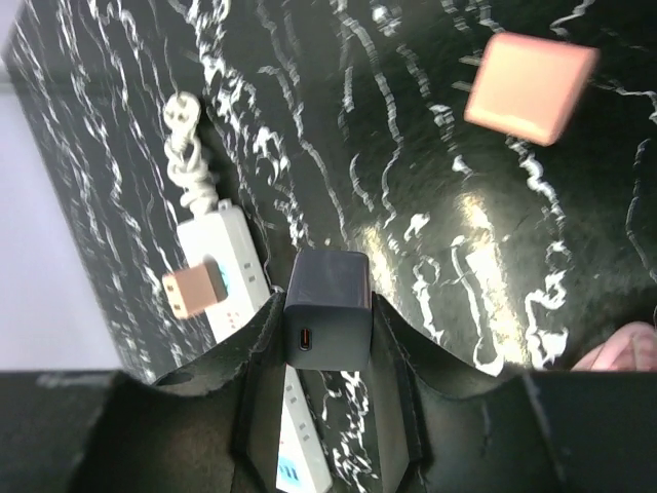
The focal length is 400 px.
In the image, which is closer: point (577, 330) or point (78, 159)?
point (577, 330)

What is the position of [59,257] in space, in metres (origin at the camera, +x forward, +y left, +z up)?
(0.706, 0.486, -0.011)

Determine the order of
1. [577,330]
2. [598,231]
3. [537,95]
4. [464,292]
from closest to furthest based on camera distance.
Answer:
[537,95] < [598,231] < [577,330] < [464,292]

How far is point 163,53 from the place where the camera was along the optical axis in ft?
1.26

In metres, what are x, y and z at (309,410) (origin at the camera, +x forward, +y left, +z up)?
(0.402, 0.023, -0.160)

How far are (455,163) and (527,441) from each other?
0.23 m

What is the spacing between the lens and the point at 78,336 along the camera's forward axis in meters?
0.71

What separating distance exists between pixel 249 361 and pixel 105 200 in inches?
22.50

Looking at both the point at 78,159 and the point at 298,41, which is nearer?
the point at 298,41

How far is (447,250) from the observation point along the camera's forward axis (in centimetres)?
26.1

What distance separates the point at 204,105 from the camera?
369 millimetres

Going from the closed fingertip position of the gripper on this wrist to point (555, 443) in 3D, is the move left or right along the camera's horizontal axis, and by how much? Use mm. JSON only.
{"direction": "right", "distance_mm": 19}

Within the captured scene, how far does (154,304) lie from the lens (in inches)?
22.08

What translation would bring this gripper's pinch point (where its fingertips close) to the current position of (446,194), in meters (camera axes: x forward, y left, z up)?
(0.101, -0.072, 0.054)

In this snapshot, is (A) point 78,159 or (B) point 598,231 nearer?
(B) point 598,231

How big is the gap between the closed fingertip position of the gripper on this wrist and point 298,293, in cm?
3.0

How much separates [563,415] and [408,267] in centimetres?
25.4

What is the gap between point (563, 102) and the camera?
0.17 metres

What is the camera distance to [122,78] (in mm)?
443

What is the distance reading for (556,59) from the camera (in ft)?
0.56

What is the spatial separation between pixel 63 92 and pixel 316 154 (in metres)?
0.46

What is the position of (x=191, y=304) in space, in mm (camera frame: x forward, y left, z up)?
(350, 123, -47)

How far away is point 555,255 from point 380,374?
186mm

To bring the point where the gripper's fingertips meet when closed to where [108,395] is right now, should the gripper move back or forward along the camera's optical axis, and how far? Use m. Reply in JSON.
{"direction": "back", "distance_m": 0.116}

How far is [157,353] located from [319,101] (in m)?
0.48

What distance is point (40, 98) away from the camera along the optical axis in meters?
0.60

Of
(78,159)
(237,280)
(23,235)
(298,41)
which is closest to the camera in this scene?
(298,41)
